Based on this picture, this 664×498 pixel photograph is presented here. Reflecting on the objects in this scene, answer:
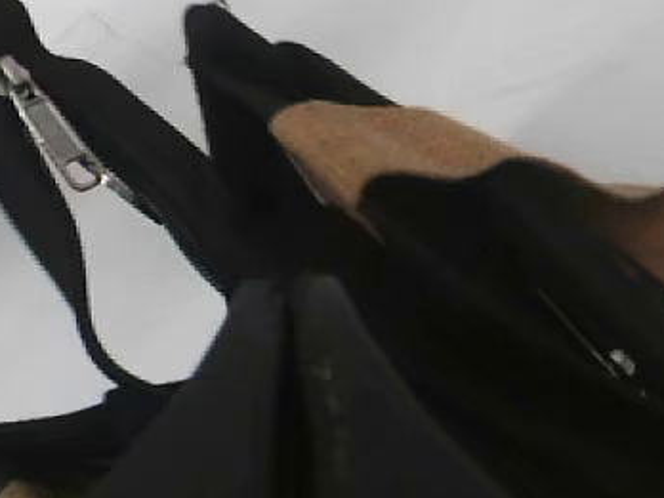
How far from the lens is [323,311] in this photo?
108 mm

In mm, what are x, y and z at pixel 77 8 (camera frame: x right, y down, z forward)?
(-131, -124, 471)

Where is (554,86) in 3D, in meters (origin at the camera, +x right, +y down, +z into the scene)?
(0.082, -0.060, 0.344)

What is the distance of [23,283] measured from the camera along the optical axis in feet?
1.405

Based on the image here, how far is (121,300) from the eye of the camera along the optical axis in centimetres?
40.2

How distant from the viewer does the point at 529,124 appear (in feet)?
1.127

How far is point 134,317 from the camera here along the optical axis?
39.7 cm

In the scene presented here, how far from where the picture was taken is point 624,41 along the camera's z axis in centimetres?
33.6

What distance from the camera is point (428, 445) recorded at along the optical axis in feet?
0.275

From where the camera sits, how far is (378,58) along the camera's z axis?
38.0 centimetres

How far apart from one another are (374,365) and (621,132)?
25.5cm

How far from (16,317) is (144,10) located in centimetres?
15.8

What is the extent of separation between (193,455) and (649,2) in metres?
0.303

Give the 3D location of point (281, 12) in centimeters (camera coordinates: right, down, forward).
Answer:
(-2.2, -10.5, 41.0)

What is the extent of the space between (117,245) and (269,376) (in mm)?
330

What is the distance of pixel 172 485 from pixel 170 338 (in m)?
0.314

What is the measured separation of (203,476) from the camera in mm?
78
